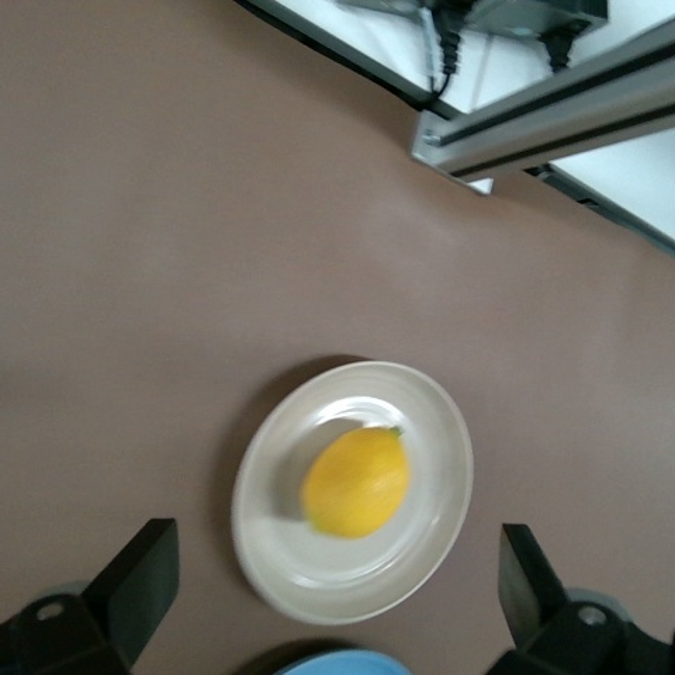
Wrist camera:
If the arm's fingers were set just wide enough for the beige-white plate @ (318, 577), would they be too narrow for the lemon?

no

Would a negative result for the width of the lemon minus the width of the beige-white plate @ (318, 577) indicate a calculation mistake?

no

